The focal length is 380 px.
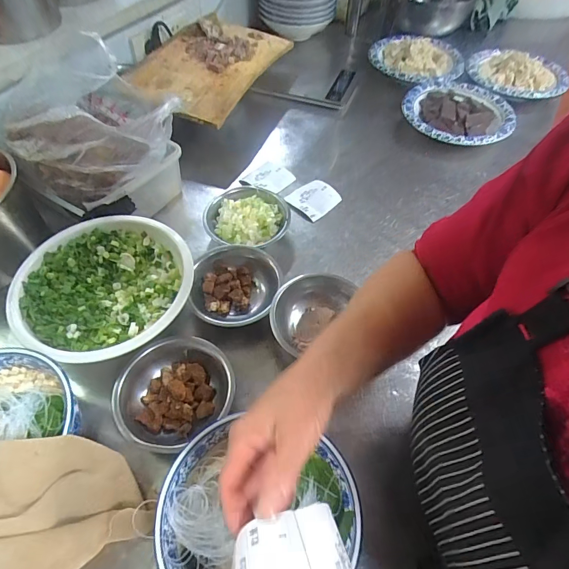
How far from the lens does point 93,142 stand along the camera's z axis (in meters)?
0.547

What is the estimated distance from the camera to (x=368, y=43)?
1.143 metres

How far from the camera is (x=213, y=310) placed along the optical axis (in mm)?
523

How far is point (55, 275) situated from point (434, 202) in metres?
0.602

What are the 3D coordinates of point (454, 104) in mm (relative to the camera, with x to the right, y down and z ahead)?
(342, -362, 772)

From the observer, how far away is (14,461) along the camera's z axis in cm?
33.1

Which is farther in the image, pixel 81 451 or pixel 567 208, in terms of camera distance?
pixel 81 451

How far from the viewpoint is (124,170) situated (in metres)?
0.565

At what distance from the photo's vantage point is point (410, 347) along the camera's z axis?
0.376m

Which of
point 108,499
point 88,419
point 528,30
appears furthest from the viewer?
point 528,30

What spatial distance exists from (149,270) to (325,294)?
0.811ft

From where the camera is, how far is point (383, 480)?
424 mm

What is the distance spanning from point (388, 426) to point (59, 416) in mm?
357

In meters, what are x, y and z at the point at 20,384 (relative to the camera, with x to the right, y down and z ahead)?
(-0.280, 0.106, 0.407)

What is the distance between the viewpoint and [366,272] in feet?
1.896

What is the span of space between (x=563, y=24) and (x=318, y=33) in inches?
29.63

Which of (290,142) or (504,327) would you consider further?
(290,142)

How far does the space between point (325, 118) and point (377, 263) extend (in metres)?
0.398

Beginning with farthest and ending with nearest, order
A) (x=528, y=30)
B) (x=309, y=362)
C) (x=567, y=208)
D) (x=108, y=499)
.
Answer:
1. (x=528, y=30)
2. (x=108, y=499)
3. (x=309, y=362)
4. (x=567, y=208)

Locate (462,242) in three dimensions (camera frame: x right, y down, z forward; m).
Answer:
(0.166, -0.039, 0.358)

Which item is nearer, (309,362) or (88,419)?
(309,362)

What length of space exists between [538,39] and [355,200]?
961 mm

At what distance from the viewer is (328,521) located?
257 millimetres
